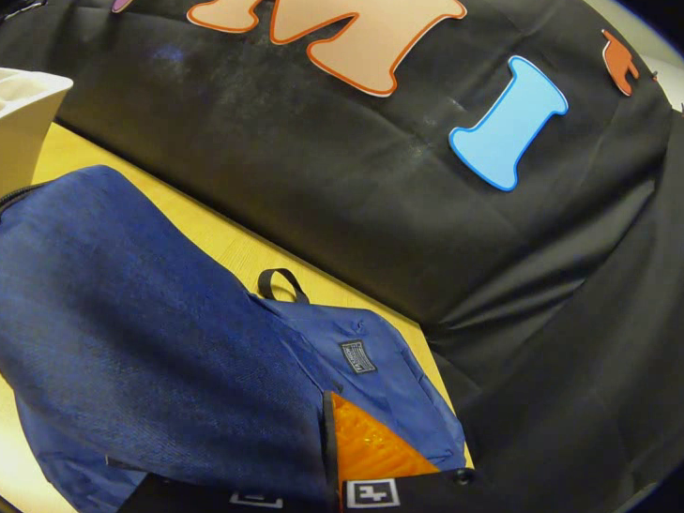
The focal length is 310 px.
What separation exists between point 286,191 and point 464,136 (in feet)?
1.115

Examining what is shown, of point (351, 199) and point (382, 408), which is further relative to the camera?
point (351, 199)

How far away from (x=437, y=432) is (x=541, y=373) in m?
0.691

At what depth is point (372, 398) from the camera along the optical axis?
0.273 m

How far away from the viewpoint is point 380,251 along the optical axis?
57.7 centimetres

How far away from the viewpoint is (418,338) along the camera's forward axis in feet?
2.101

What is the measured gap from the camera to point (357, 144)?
47.0 cm

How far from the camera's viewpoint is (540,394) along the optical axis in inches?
25.44

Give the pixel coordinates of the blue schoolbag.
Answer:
[140, 346]

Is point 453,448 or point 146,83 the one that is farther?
point 146,83

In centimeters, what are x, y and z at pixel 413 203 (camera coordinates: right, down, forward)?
(13.0, -10.8, 52.8)

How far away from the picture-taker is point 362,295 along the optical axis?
0.626 meters

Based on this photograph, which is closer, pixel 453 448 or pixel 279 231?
pixel 453 448

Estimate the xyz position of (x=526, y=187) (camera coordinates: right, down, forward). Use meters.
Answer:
(0.382, -0.165, 0.520)

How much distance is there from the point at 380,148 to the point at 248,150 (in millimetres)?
222

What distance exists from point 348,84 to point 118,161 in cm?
46.1

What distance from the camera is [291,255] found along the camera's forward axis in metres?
0.581

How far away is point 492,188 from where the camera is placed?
0.520 m
